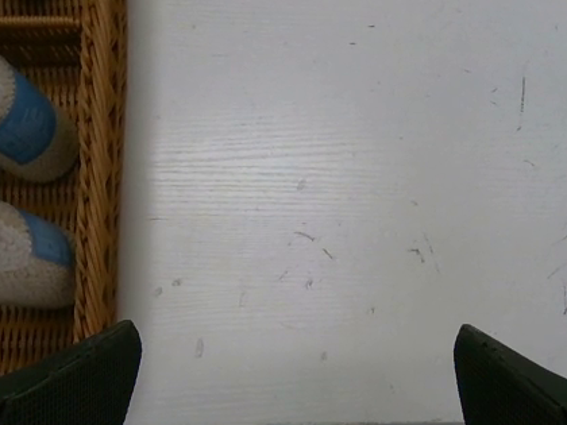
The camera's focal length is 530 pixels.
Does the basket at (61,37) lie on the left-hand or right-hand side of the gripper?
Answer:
Left
